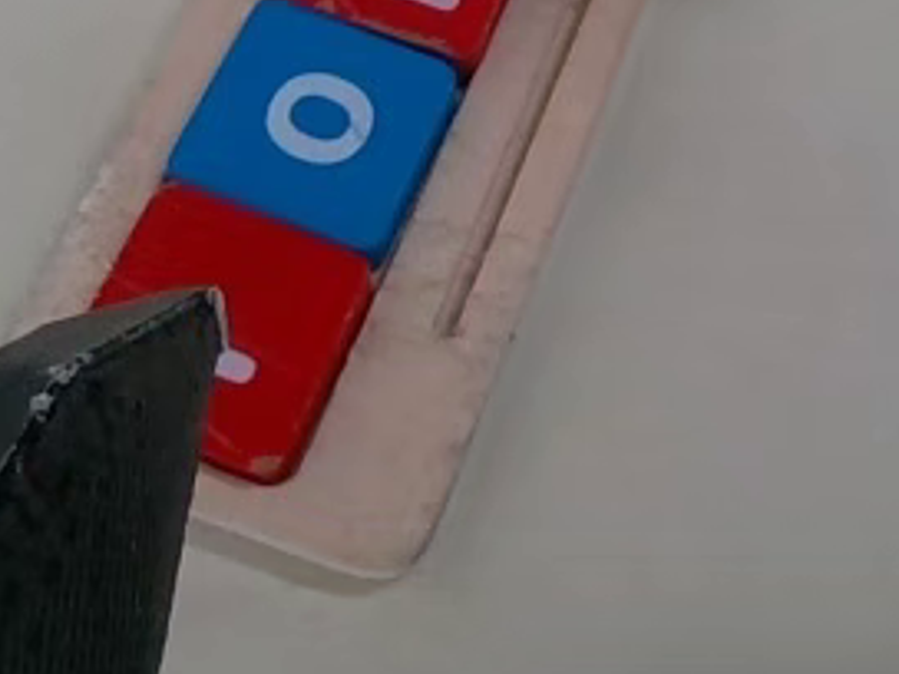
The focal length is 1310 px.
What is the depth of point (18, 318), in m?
0.169
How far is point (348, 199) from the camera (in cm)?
17.1
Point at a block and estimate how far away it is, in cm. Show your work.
Pixel: (322, 120)
Endpoints: (212, 80), (426, 169)
Size in the image = √((426 - 212)² + (169 - 80)²) = 232 px
Real size ≈ 3.1 cm
Depth = focal length · real size / size in the image = 1310 · 3.1 / 232 = 17.5 cm
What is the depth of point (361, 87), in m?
0.178
